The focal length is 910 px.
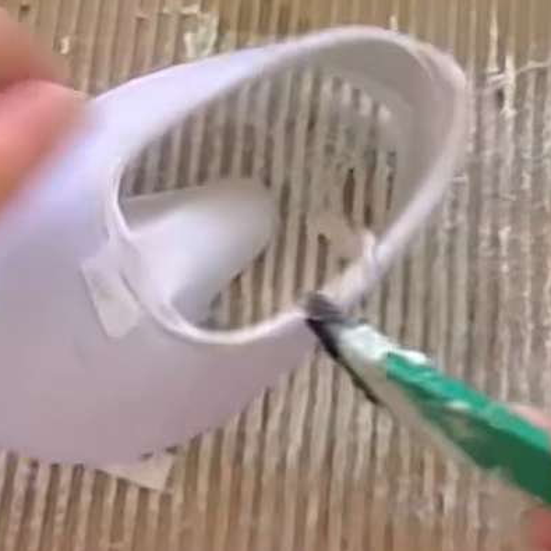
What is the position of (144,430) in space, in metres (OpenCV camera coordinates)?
(-0.044, 0.050, 0.309)

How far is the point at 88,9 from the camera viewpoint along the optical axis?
13.19 inches

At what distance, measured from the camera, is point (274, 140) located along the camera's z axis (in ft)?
1.09

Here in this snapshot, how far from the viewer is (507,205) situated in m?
0.33

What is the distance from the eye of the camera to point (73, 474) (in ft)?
1.03

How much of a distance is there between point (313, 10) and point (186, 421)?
15.7cm

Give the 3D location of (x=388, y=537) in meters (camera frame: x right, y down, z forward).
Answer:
(0.037, 0.085, 0.318)

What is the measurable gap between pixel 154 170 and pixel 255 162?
37mm

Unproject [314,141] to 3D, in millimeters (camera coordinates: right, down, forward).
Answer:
(14, -50, 333)

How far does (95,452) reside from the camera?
0.31 meters

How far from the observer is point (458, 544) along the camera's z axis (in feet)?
1.04

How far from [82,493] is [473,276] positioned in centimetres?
15.3

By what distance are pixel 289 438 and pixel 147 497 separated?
51 millimetres

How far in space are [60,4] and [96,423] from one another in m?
0.16

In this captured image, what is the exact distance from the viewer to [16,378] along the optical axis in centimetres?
28.5

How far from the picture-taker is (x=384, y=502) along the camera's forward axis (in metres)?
0.32

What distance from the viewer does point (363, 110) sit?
334 mm

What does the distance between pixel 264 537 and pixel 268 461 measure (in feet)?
0.08
